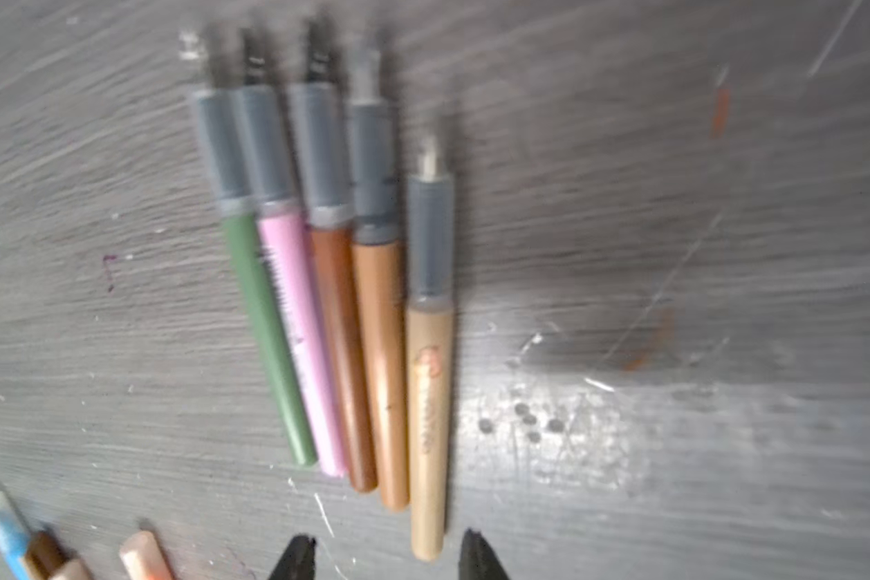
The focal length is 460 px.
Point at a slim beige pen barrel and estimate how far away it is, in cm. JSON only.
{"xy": [427, 324], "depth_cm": 11.5}
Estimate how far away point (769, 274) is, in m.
0.092
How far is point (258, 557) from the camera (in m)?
0.200
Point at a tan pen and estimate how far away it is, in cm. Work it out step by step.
Location: (375, 249)
Edge pixels: (369, 38), (387, 507)
Size in pixels = √((387 − 369)² + (507 − 38)²) = 469 px
True size ≈ 12.2 cm
Distance from the camera = focal length × true size ÷ size in pixels = 460 × 12.2 ÷ 469 = 12.0 cm
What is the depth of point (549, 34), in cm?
9.4
